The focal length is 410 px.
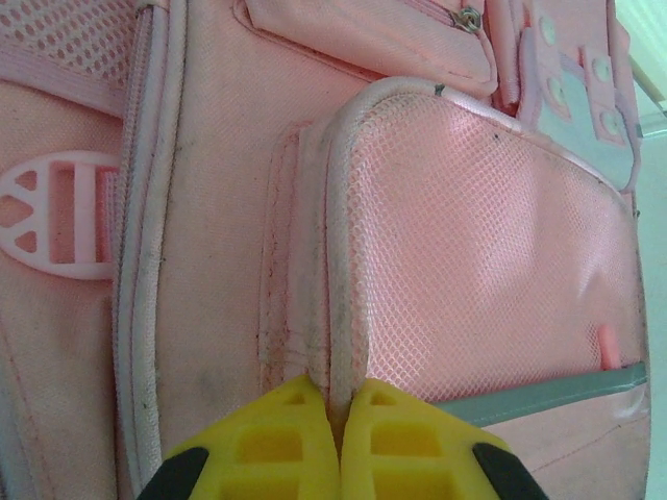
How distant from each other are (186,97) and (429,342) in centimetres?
9.1

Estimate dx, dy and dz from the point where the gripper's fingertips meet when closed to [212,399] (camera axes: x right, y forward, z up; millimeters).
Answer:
(-34, 16, -6)

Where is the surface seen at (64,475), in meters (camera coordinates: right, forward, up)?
(-0.064, 0.097, -0.054)

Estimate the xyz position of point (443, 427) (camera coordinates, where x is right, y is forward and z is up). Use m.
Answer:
(0.018, 0.069, -0.030)

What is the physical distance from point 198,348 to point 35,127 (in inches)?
2.68

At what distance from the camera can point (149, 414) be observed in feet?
0.323

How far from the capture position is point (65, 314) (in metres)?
0.100

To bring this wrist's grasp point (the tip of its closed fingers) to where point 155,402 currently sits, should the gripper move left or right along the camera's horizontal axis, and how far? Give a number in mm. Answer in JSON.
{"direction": "left", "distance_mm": 46}

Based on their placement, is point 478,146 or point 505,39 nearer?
point 478,146

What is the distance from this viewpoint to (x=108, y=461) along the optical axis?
4.04 inches

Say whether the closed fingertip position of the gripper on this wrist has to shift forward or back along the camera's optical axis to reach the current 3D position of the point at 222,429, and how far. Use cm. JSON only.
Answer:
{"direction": "back", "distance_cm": 2.4}

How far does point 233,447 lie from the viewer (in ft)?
0.210

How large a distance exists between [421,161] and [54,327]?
100mm

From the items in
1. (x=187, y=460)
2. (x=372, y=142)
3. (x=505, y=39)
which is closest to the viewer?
(x=187, y=460)

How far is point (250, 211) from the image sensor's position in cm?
11.9

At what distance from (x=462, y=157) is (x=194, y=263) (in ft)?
0.262

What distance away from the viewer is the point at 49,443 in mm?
95

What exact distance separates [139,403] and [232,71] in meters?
0.091

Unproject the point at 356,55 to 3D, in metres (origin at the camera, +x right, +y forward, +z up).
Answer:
(0.007, 0.135, 0.063)

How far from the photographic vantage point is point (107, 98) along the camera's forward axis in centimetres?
10.8

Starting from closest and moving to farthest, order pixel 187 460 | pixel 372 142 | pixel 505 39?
pixel 187 460
pixel 372 142
pixel 505 39

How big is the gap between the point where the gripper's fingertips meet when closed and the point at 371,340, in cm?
1.5

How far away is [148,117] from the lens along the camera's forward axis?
101mm

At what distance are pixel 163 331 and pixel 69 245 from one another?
0.031 m

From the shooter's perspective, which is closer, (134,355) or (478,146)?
(134,355)

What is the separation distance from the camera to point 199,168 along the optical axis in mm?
109
